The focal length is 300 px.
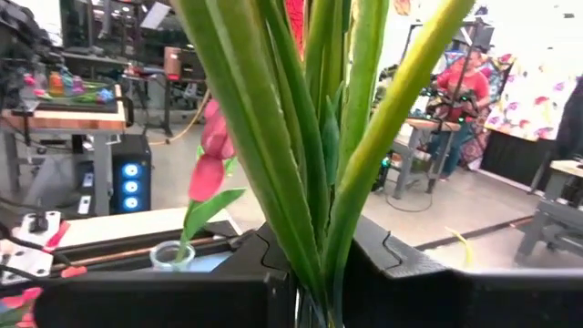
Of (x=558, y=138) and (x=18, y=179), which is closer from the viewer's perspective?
(x=18, y=179)

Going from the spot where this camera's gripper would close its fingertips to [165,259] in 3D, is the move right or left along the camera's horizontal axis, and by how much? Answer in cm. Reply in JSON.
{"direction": "left", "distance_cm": 14.9}

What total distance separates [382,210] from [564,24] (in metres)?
3.348

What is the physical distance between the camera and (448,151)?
3.353 metres

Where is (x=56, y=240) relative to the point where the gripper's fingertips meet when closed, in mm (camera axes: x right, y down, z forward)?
(-390, 112, 368)

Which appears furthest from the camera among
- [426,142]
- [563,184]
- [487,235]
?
[426,142]

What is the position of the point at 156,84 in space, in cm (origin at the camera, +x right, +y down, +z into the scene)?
(-179.8, -103.3, 396.5)

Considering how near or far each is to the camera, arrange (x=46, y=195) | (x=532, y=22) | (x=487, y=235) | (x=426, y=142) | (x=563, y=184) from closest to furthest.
(x=46, y=195), (x=563, y=184), (x=487, y=235), (x=426, y=142), (x=532, y=22)

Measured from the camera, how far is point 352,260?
7.4cm

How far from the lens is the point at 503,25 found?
3.992 metres

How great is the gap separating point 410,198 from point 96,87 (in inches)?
115.04

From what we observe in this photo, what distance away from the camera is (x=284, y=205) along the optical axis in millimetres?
65

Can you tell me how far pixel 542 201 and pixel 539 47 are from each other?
264.7 centimetres

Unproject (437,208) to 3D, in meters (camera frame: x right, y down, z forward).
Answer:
(1.509, 0.480, 3.017)

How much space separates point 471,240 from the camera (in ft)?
8.146

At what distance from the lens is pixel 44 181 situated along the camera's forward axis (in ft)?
6.338

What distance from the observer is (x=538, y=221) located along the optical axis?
2272 millimetres

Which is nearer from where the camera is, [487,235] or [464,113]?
[487,235]

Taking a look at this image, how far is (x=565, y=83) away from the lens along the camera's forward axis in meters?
3.567

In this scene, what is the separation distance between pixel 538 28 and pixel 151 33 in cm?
493.4

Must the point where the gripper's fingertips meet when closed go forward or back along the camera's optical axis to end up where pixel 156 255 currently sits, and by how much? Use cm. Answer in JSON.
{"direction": "forward", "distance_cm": 21.2}

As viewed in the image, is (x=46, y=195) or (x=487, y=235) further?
(x=487, y=235)

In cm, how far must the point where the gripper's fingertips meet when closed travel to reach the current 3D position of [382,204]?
294.7

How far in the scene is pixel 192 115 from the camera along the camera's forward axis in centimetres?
441.6

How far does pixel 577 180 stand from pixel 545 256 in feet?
2.229

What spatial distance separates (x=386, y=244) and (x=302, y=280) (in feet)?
0.071

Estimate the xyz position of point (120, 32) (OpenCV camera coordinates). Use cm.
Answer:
(-197.3, -150.0, 342.2)
